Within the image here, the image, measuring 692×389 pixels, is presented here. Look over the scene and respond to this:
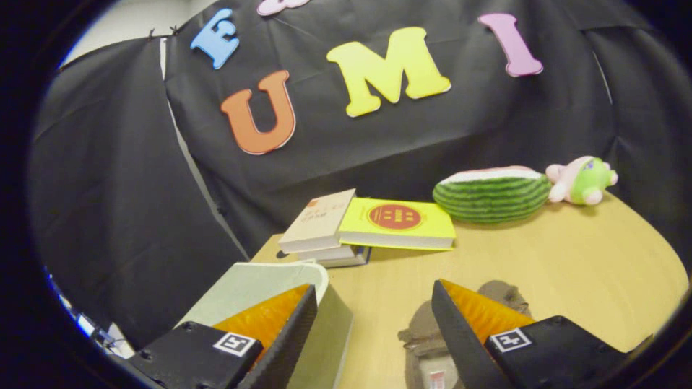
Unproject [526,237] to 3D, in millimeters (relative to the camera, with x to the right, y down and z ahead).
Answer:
(410, 114, 419)

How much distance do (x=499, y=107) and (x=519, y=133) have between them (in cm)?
12.9

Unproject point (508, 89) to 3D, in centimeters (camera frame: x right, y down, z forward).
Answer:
(53.8, -41.9, 58.9)

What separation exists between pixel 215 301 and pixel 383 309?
31.7 centimetres

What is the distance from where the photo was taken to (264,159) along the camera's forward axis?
92.3 centimetres

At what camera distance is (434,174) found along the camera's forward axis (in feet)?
2.570

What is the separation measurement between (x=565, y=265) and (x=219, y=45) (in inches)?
58.94

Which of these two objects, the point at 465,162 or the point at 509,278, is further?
the point at 465,162

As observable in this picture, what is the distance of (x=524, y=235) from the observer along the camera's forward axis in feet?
1.403

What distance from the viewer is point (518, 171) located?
461 millimetres

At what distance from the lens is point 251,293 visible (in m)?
0.413

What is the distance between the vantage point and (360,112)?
30.33 inches

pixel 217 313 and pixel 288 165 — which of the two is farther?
pixel 288 165

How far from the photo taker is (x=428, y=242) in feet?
1.680

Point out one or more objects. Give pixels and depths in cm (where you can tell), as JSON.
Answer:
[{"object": "pale green storage box", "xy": [325, 351], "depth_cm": 26.9}, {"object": "plush watermelon slice", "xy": [491, 195], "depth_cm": 46.7}, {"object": "yellow book", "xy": [397, 224], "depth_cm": 55.4}, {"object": "brown slipper-like shoe", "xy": [429, 366]}, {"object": "wooden table", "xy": [574, 265]}]

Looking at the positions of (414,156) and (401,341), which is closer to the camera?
(401,341)

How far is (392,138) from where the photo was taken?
30.46 inches

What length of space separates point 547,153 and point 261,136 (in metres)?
1.127
